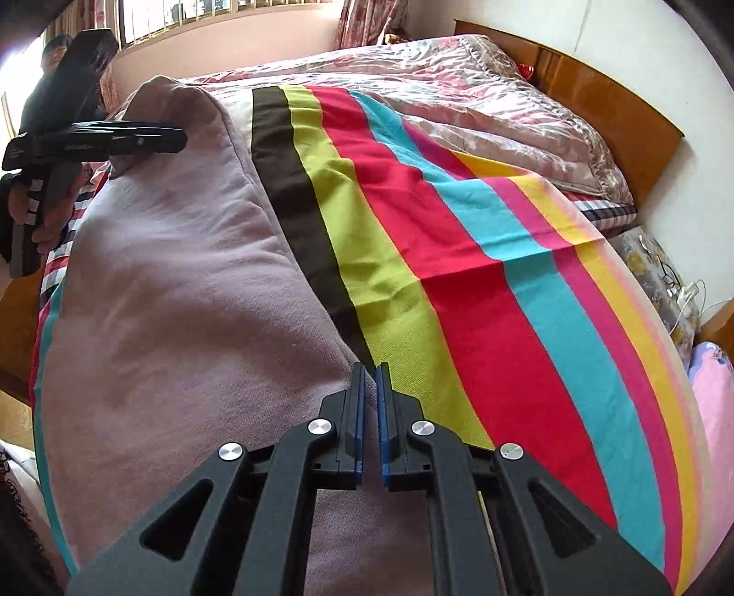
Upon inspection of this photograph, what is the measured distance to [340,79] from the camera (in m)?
0.86

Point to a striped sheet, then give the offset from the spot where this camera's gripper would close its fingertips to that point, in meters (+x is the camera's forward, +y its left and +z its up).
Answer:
[459, 275], offset (0.046, -0.057, 0.054)

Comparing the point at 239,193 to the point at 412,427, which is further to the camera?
the point at 239,193

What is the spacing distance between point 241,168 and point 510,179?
270mm

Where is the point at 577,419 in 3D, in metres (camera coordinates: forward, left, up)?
(0.133, -0.132, -0.074)

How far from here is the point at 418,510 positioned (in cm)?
10.0

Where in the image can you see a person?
(51, 55)

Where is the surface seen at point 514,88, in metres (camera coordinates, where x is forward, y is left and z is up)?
(0.859, -0.646, 0.951)

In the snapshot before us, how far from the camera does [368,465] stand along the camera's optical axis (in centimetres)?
10.6

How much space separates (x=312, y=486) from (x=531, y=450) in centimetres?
12.6

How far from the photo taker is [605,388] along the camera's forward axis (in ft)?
0.47

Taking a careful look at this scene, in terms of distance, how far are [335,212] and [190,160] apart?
145mm

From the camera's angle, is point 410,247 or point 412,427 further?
point 410,247

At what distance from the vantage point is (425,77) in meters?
1.00

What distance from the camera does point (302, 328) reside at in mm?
129

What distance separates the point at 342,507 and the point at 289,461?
0.194ft

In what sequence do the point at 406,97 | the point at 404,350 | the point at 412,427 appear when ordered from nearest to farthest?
the point at 412,427 < the point at 404,350 < the point at 406,97

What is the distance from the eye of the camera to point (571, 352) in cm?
15.7

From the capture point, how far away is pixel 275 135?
0.24 metres
